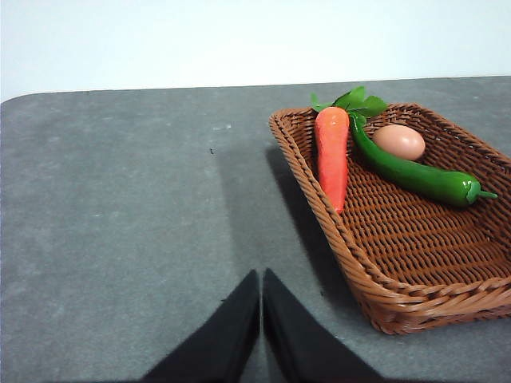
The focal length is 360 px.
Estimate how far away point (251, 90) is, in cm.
70.5
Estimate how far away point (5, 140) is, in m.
0.499
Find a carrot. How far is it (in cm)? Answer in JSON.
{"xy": [333, 154], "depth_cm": 36.7}
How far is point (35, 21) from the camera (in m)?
0.603
